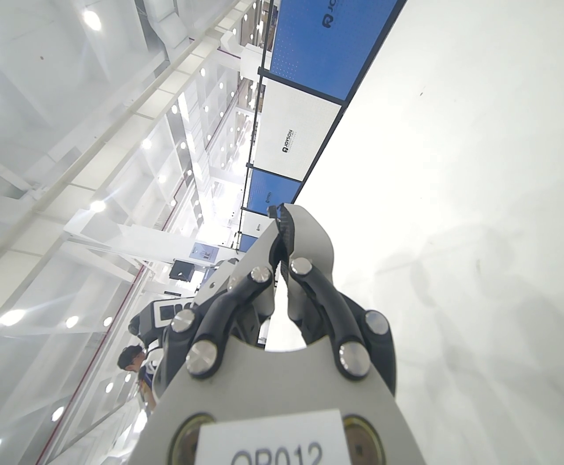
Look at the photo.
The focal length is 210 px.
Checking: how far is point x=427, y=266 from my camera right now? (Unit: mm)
Approx. 141mm.

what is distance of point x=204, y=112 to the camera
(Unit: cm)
Approx. 726.6cm.

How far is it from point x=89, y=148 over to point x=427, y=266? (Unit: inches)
Approx. 304.6in.

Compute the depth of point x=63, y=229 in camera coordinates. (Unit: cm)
Approx. 477.6cm.

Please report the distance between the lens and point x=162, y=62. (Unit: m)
Approx. 6.426m.

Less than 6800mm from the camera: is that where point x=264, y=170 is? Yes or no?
Yes.

